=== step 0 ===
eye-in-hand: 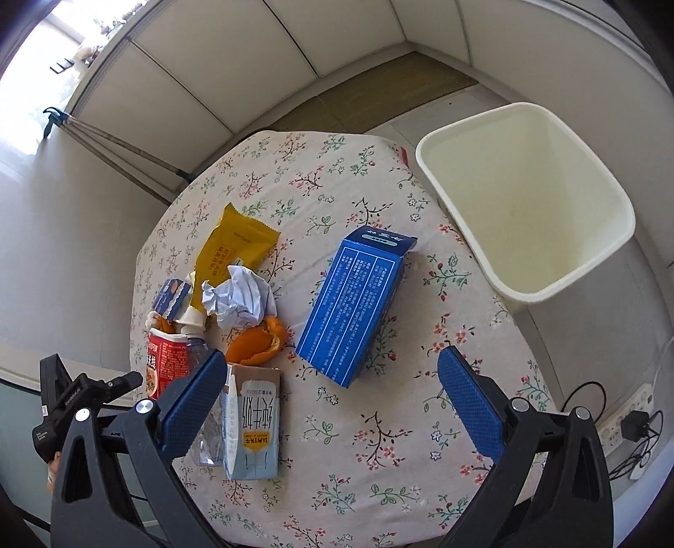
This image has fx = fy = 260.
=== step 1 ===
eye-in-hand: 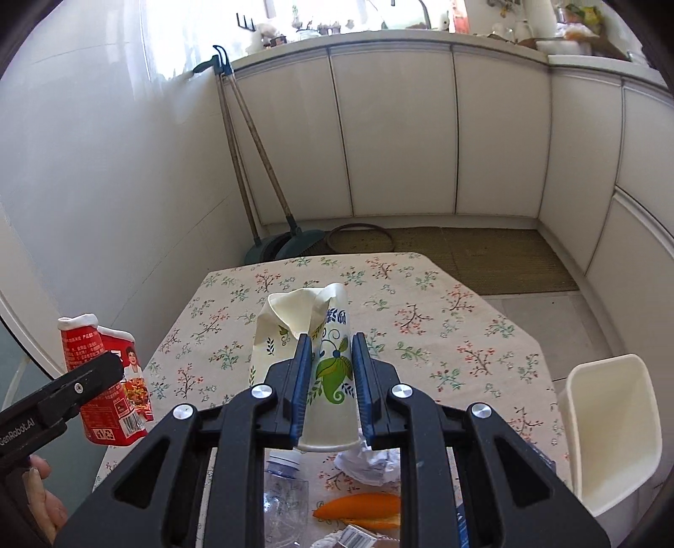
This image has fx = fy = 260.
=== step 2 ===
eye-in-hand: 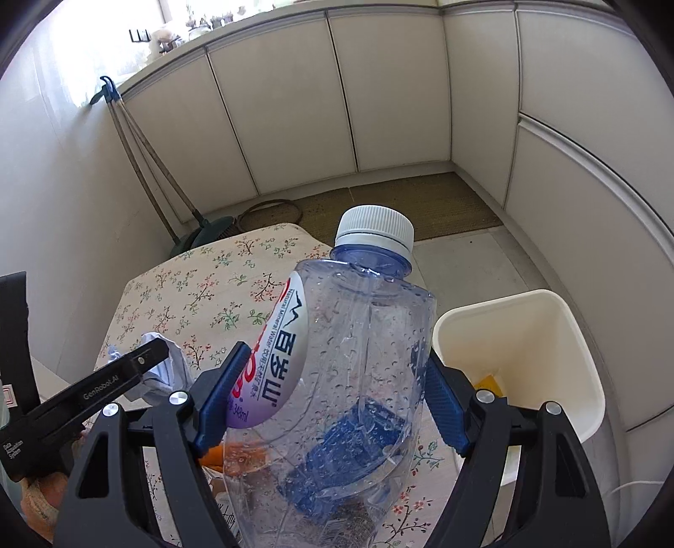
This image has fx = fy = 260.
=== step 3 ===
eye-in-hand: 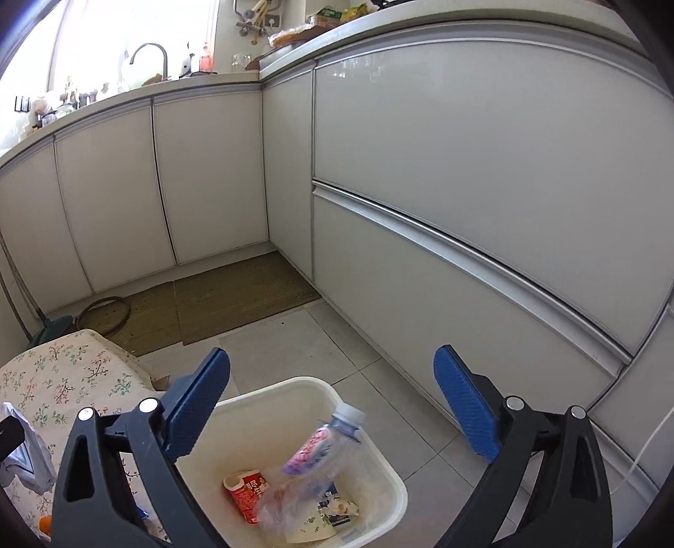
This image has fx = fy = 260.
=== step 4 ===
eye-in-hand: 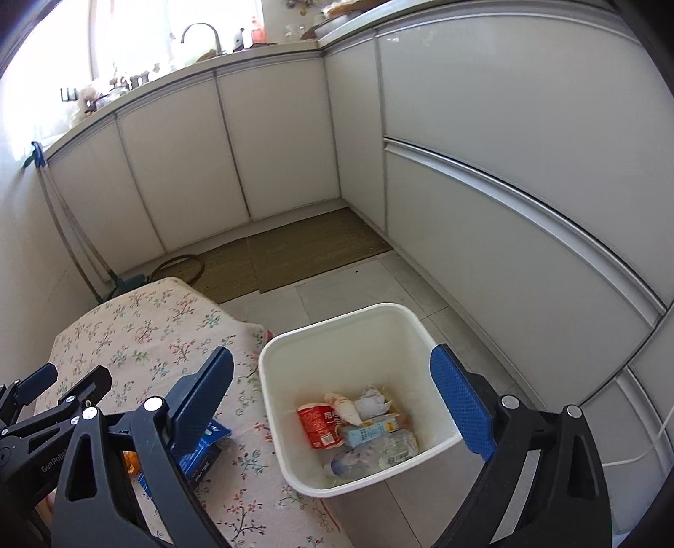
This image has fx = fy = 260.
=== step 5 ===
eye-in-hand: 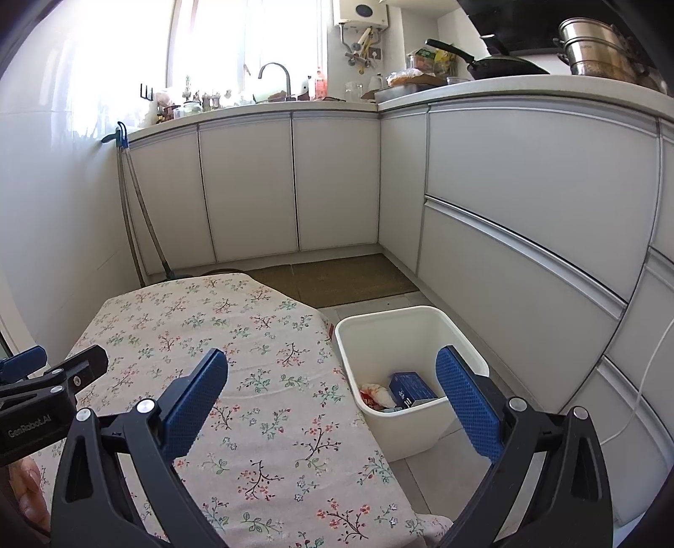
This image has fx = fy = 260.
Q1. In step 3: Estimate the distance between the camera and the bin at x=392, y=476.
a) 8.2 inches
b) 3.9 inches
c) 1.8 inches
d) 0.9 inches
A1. a

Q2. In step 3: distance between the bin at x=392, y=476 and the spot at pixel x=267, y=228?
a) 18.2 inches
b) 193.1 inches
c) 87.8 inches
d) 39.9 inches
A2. d

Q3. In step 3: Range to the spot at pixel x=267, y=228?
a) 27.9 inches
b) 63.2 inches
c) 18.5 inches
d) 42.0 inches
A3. d

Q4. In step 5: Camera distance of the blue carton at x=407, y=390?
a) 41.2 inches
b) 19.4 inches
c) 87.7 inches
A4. b

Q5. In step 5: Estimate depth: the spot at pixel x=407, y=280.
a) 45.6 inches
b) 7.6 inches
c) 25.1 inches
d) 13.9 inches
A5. a

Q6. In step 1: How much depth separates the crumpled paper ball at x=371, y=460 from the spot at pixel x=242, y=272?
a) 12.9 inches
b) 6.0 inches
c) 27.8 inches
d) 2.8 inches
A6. a

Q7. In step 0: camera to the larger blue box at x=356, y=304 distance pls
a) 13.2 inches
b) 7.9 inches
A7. b

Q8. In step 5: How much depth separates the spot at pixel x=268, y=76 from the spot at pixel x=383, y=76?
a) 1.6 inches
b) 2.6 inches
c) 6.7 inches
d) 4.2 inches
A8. c

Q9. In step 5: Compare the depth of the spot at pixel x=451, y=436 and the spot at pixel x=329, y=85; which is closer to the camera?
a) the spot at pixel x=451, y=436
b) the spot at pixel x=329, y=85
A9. a

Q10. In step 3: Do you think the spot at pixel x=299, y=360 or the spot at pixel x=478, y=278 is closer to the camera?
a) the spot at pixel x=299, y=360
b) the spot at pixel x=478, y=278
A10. b

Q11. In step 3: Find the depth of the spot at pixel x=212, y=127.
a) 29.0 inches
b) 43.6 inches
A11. a

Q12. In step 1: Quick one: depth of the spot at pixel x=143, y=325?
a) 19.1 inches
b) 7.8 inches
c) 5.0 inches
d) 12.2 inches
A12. a

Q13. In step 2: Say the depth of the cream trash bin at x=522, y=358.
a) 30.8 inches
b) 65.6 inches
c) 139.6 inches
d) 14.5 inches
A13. d

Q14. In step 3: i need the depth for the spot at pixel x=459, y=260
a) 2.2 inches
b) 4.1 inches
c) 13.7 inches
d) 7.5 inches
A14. c

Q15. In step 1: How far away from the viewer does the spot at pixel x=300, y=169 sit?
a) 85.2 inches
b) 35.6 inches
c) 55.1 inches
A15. b

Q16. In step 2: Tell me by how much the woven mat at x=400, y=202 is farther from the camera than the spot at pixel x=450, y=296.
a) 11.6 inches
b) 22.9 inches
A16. a

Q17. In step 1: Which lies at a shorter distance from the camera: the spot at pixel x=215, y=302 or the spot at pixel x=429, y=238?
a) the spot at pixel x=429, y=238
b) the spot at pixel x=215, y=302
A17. b

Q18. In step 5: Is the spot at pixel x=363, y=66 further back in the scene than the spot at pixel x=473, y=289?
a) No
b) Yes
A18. b

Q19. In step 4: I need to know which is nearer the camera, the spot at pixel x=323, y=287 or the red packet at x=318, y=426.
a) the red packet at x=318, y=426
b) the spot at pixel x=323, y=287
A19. a

